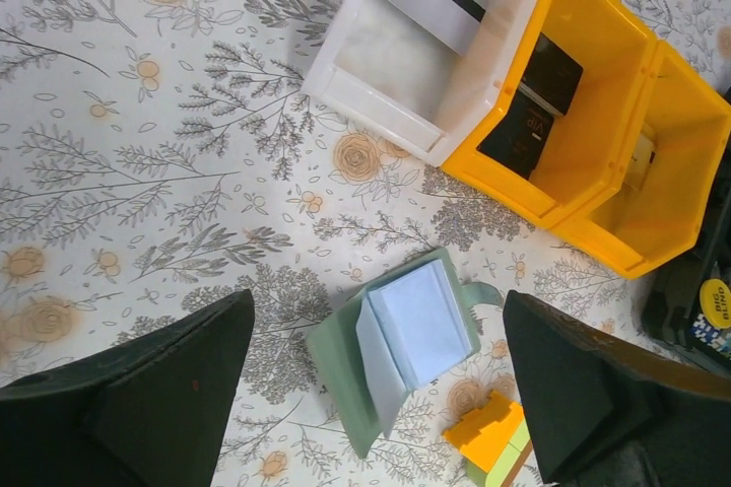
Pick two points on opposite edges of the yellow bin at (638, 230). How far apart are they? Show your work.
True size ≈ 18.2 cm
Opposite edges: (607, 264), (709, 86)
Size in pixels = √((709 - 607)² + (264 - 86)²) = 205 px
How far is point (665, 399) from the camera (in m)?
0.066
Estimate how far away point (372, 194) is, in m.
0.356
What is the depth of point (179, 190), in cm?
30.2
